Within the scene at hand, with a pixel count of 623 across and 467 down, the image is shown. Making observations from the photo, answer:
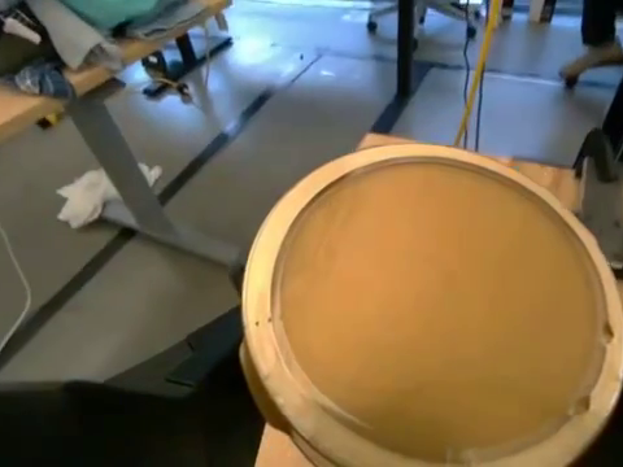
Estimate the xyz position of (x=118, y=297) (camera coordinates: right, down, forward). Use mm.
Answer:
(-609, 205, 1405)

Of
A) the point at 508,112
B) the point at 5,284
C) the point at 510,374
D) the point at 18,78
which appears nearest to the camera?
the point at 510,374

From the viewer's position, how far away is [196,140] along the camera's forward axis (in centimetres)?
199.0

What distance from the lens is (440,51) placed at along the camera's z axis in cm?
233.9

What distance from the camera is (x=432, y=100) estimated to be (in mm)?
2000

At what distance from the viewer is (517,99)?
1934 millimetres

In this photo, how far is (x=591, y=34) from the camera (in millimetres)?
1908

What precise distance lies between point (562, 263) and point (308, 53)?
2659mm

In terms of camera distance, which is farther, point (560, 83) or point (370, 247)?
point (560, 83)

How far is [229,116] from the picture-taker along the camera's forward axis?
2106mm

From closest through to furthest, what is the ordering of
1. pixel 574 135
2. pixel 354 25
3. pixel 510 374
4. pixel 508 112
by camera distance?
pixel 510 374 < pixel 574 135 < pixel 508 112 < pixel 354 25

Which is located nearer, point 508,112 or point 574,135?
point 574,135

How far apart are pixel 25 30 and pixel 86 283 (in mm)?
905

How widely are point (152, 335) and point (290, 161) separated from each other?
87.8cm

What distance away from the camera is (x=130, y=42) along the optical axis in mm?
883

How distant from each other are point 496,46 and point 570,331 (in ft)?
8.97

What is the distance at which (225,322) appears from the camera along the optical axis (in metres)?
0.09

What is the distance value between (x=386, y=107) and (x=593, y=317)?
2066 millimetres

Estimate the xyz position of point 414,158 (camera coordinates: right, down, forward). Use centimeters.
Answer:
(1.8, -1.3, 7.0)

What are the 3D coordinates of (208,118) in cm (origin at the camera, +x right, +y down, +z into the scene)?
(-49.6, -56.1, 211.7)

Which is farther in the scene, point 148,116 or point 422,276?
point 148,116

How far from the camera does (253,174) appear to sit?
1.77 metres

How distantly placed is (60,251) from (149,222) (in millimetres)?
371
